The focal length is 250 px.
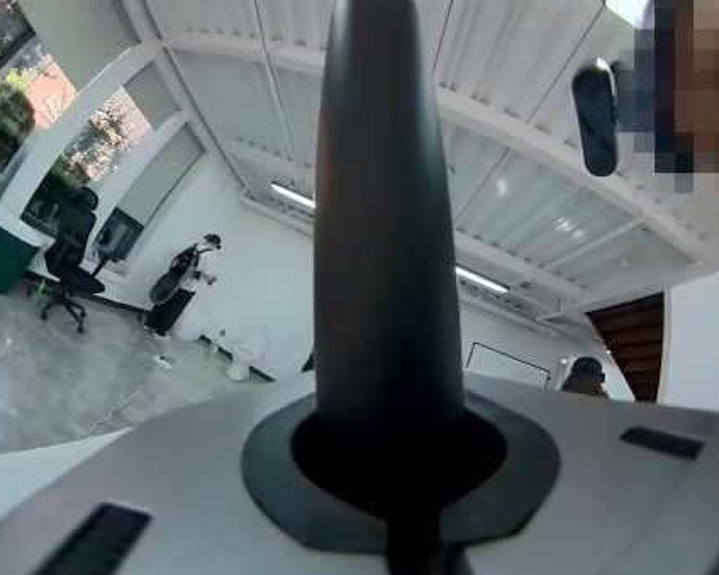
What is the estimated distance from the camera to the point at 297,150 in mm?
2832

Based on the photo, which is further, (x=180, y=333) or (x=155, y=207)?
(x=180, y=333)

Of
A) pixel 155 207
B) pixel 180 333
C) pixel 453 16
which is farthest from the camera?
pixel 180 333

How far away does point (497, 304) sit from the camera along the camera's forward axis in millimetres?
4075

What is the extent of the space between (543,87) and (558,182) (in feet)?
2.777

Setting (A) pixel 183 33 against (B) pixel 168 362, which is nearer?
(A) pixel 183 33

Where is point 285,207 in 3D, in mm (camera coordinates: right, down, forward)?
(-1380, -1426, 4482)

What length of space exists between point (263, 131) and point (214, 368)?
3.223 metres

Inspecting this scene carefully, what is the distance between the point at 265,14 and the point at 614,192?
291.3 cm

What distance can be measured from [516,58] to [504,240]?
6.731 feet

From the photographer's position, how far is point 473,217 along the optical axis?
2.542 metres

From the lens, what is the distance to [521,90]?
107.6 centimetres

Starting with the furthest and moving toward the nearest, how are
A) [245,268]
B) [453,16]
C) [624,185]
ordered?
[245,268]
[624,185]
[453,16]

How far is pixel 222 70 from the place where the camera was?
6.366ft

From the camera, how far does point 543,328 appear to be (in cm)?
375.6

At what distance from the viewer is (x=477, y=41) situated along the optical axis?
36.49 inches

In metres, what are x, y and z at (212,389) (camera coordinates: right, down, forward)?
(-1.687, 1.216, 2.790)

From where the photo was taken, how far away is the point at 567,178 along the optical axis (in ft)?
4.868

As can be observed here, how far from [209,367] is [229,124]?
3.311 m

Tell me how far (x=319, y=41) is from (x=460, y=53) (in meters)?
1.048

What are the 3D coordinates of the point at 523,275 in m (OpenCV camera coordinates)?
(2.024, -0.084, 2.812)

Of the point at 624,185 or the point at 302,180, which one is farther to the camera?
the point at 302,180

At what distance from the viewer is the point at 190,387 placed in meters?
2.508
